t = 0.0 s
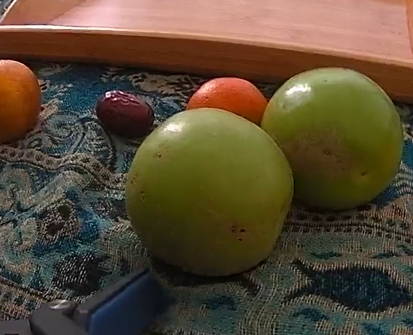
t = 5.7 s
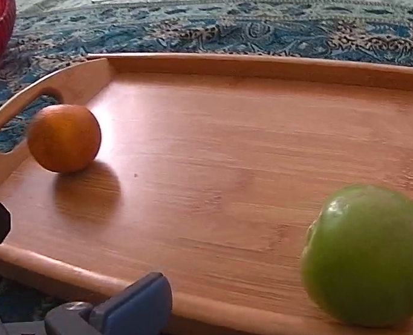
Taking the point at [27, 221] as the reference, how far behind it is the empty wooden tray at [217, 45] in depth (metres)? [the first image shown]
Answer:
0.08
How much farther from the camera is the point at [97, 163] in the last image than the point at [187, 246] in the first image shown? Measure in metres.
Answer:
0.18
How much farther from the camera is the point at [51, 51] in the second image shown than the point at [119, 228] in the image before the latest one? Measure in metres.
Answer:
0.38
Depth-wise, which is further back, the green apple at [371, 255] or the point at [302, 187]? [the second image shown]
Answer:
point at [302, 187]
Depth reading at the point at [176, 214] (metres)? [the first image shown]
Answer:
0.14
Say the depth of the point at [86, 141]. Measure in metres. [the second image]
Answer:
0.28
